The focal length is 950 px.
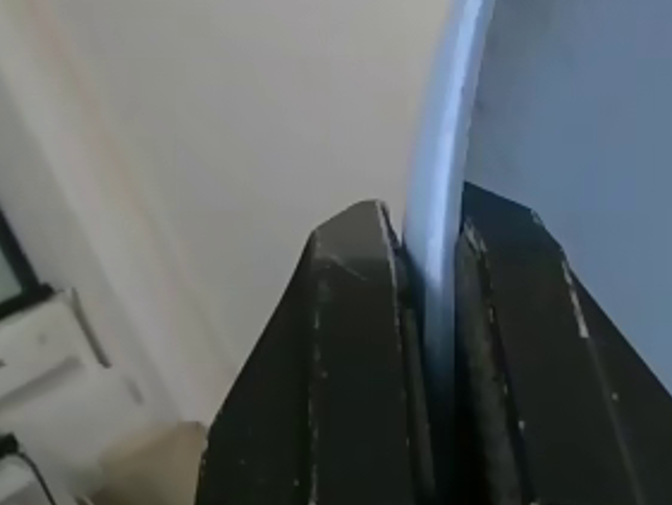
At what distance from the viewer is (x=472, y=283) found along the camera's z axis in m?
0.08

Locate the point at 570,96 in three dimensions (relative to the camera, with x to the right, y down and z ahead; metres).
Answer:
(0.031, -0.020, 0.123)

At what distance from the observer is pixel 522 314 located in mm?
72

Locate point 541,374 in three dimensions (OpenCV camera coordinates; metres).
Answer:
(0.015, 0.009, 0.069)

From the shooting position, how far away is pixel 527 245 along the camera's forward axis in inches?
3.10

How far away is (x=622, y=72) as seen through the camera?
130 millimetres

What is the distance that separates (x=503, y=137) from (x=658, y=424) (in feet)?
0.17

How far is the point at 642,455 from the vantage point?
2.60 inches

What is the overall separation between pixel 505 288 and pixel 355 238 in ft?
0.04

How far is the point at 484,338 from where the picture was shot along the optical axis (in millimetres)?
72

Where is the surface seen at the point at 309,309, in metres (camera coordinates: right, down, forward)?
(-0.002, 0.004, 0.072)

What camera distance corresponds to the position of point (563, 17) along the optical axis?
0.399 ft

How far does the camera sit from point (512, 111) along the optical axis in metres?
0.12

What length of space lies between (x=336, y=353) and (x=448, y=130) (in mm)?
25

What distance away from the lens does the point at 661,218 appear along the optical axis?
0.13 m
